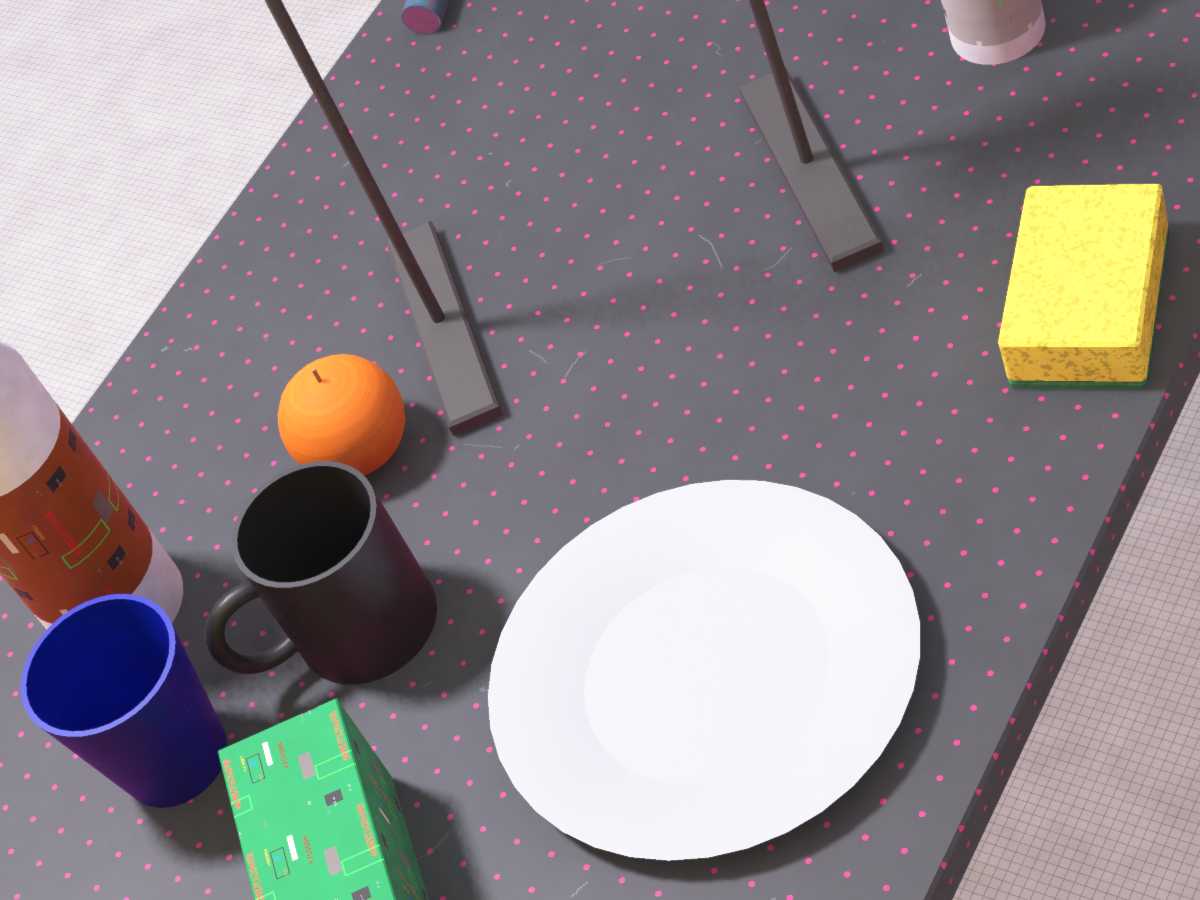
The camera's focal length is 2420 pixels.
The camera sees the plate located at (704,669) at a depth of 119 centimeters.
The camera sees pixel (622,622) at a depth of 122 centimeters.
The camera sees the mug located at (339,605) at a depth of 120 centimeters.
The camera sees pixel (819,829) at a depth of 112 centimeters.
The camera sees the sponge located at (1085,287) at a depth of 123 centimeters.
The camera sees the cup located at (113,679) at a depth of 125 centimeters.
